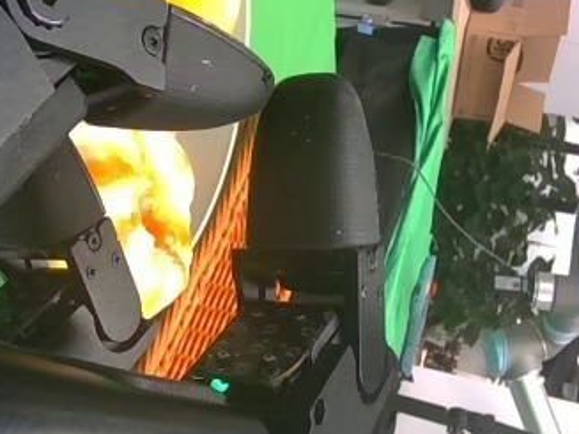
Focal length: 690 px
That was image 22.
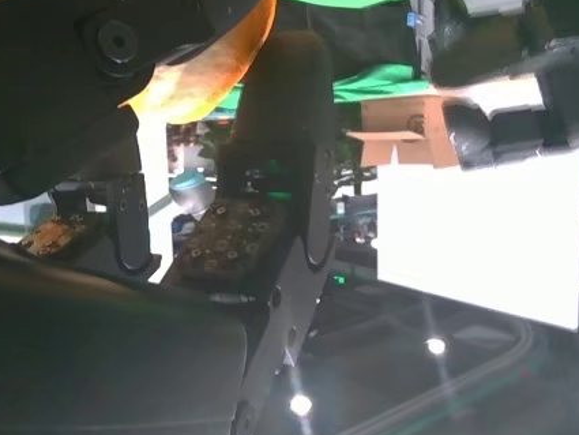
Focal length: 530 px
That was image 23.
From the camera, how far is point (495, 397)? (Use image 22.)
1.87 meters.
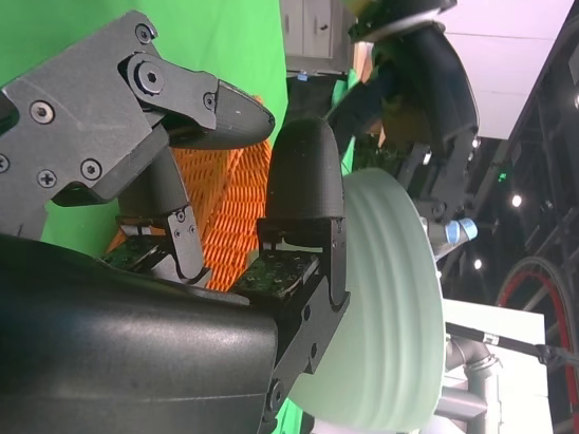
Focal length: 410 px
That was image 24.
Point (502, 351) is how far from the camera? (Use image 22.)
1.57 meters.
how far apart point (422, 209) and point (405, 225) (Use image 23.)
0.15 meters.
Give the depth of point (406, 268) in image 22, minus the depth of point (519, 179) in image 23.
-0.90 meters.
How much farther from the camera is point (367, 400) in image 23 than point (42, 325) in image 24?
3.76 meters.
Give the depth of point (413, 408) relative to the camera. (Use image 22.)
0.95 meters.
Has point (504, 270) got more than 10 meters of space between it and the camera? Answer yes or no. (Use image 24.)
No.
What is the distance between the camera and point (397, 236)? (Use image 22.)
1.16 meters.
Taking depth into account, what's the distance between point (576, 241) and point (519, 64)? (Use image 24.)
2.27 meters.
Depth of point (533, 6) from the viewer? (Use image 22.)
2.34 meters.
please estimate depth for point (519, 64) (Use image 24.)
2.30 meters.
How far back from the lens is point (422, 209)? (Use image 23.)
2.69 meters.
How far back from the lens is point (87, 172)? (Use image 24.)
0.09 meters.
